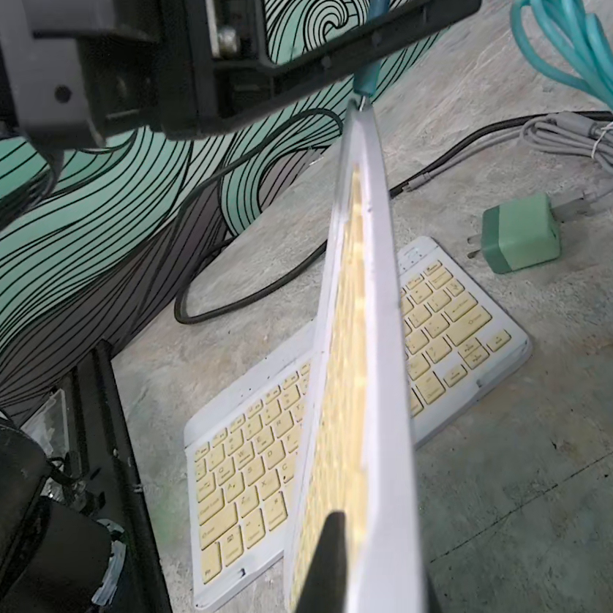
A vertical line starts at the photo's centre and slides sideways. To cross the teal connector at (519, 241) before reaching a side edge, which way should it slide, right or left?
right
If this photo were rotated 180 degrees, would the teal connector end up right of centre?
no
